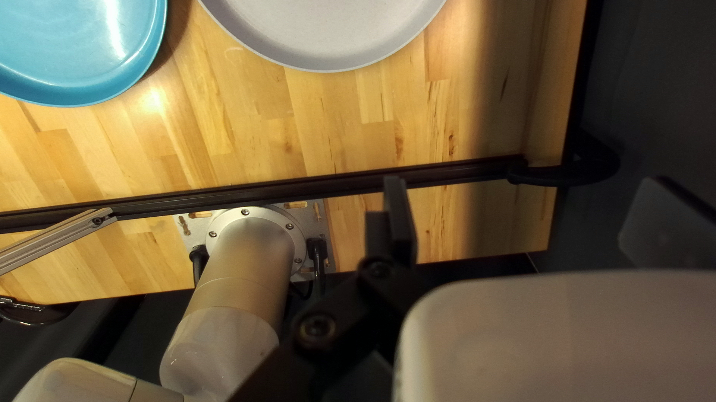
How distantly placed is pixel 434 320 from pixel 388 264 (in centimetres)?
3.3

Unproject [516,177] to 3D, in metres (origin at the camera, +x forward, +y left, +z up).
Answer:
(0.431, -0.177, 0.024)

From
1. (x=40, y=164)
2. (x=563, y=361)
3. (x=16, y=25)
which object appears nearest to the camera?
(x=563, y=361)

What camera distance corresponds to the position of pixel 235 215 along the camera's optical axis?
1.576 feet

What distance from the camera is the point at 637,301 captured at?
7.2cm

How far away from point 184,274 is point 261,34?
34.3cm

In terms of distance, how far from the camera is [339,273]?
552 mm

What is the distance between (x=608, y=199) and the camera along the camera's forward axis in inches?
20.53

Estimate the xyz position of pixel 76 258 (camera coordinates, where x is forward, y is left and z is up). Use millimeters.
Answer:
(526, 369, -79)

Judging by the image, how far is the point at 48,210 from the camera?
481 millimetres

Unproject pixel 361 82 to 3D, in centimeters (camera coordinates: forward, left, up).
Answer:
(41.0, -0.8, 12.1)

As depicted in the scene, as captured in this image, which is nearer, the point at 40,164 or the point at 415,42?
the point at 415,42

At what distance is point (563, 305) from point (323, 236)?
44.7 cm

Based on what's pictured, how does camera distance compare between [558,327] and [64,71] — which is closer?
[558,327]

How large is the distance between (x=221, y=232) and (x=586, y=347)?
462mm

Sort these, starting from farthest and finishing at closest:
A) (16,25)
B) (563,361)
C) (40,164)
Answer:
1. (40,164)
2. (16,25)
3. (563,361)

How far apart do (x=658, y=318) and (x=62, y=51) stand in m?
0.490

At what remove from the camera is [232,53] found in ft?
1.285

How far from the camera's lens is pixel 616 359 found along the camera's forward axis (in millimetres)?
62

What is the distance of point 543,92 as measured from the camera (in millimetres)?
418

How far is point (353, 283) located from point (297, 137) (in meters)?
0.354

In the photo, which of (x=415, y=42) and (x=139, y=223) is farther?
(x=139, y=223)

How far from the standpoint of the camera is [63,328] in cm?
72.9
